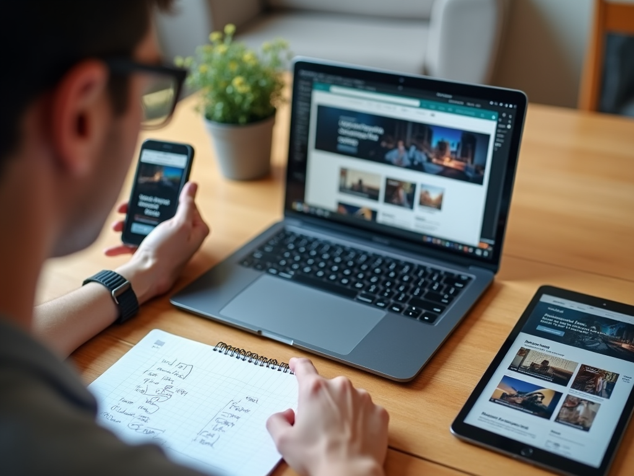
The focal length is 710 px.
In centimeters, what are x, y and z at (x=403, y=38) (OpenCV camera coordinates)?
(37, -85, 304)

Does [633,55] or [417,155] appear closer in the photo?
[417,155]

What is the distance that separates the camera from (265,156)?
4.94ft

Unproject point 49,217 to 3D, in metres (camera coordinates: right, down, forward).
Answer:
(-0.23, -0.02, 0.62)

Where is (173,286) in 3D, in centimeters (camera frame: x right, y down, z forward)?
(-23, 8, 115)

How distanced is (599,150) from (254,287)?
90 cm

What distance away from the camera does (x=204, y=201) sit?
142cm

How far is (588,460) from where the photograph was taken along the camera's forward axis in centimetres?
78

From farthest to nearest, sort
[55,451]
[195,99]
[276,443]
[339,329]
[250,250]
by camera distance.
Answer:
1. [195,99]
2. [250,250]
3. [339,329]
4. [276,443]
5. [55,451]

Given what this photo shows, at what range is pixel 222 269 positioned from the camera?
1.17 m

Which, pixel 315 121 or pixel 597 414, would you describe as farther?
pixel 315 121

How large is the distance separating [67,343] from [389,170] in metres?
0.58

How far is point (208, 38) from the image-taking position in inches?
125

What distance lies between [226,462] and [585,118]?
1.32 m

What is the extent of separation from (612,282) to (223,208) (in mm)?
717

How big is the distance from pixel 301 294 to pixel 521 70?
8.98 ft

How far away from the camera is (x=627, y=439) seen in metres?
0.83

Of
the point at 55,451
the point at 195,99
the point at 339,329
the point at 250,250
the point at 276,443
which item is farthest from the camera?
the point at 195,99

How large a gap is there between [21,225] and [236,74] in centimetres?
90

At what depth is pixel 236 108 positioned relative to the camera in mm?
1433

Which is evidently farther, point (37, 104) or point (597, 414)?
point (597, 414)

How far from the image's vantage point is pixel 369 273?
114 centimetres

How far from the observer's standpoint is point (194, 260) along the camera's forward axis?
1227 mm
